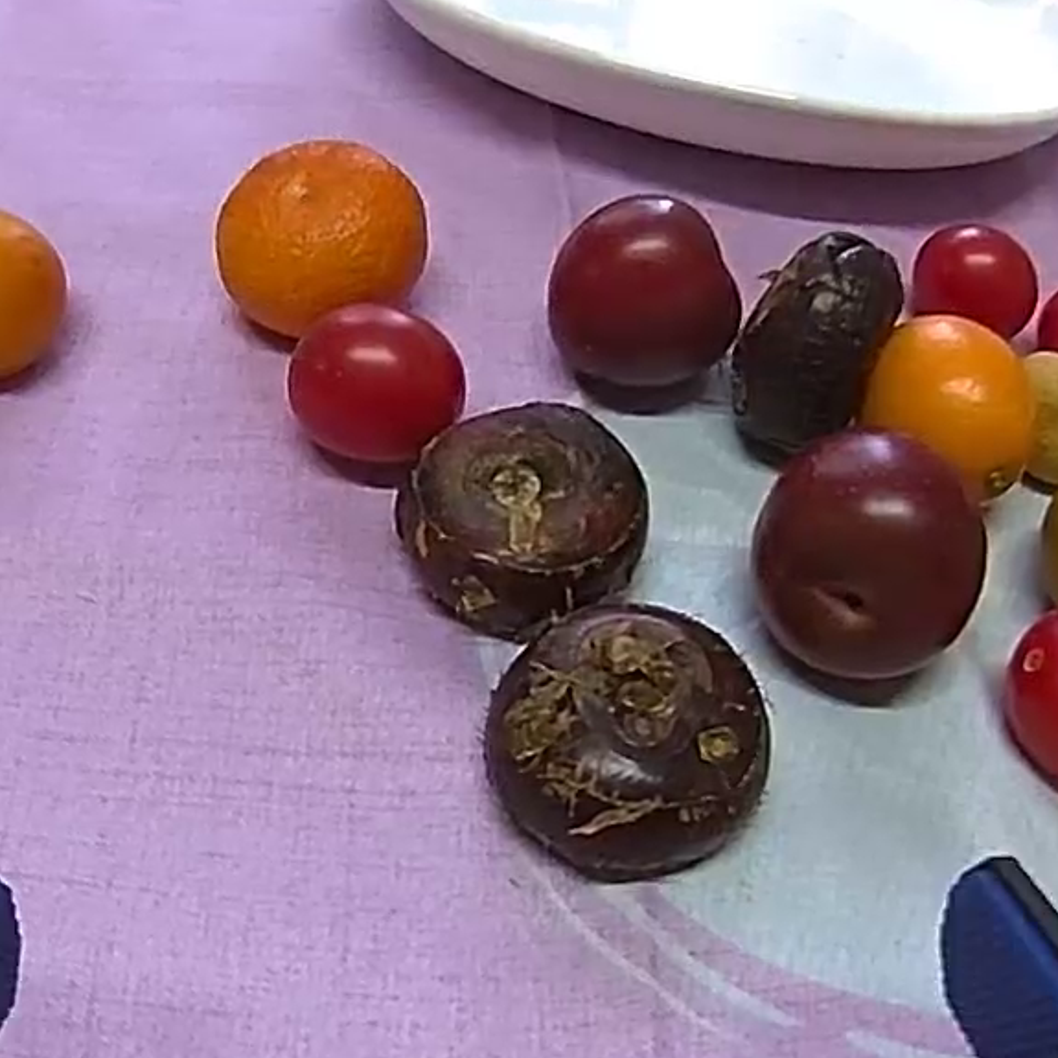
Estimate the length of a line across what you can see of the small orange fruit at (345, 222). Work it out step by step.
Physical size ≈ 4.4 cm
Edges: (219, 268), (420, 196)
Size in pixels = √((420 − 219)² + (268 − 196)²) = 214 px
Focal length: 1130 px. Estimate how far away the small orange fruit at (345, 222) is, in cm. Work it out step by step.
Distance = focal length × physical size ÷ size in pixels = 1130 × 4.4 ÷ 214 = 23.2 cm
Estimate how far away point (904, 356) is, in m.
0.200
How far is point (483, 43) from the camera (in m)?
0.268
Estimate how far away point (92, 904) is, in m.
0.154
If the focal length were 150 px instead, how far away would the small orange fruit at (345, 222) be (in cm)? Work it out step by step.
Distance = focal length × physical size ÷ size in pixels = 150 × 4.4 ÷ 214 = 3.1 cm
